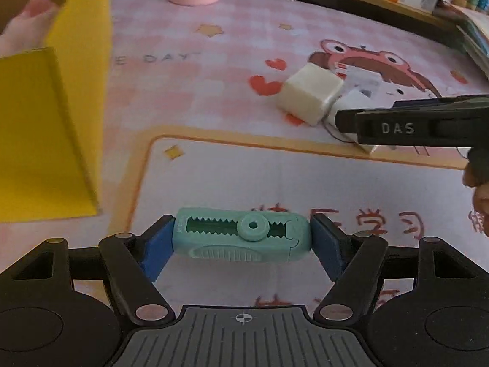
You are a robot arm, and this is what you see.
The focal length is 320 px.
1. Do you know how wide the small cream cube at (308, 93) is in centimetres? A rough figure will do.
about 4 cm
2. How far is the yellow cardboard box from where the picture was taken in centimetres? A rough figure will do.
about 12 cm
